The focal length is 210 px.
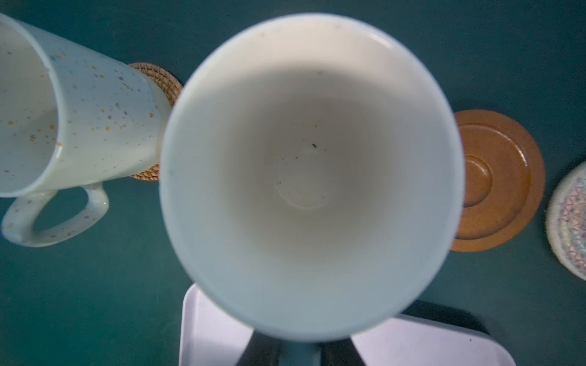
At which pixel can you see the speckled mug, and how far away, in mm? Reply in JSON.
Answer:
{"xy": [95, 110], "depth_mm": 117}

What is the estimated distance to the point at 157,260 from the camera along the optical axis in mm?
222

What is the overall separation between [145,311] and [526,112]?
0.412m

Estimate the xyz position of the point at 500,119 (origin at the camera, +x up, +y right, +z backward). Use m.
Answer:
(0.037, 0.163, -0.162)

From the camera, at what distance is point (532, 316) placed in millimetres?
184

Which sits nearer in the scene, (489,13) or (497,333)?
(489,13)

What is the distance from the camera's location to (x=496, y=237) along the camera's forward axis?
171mm

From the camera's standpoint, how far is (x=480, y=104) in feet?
0.564

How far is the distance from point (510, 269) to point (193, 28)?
0.353 m

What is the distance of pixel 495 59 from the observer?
167 mm

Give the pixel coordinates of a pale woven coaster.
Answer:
[571,221]

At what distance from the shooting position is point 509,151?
0.165 m

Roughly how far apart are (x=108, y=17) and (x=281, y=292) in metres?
0.285

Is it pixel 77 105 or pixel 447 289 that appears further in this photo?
pixel 447 289

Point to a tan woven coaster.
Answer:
(159, 80)

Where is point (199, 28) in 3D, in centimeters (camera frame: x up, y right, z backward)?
(12.3, -8.9, -19.1)

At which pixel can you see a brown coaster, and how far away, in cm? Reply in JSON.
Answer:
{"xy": [501, 180], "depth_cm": 16.9}

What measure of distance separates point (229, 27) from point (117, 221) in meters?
0.221

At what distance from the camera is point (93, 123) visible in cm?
11.6

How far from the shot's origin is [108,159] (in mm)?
134

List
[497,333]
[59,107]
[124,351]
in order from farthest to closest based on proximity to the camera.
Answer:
[124,351], [497,333], [59,107]
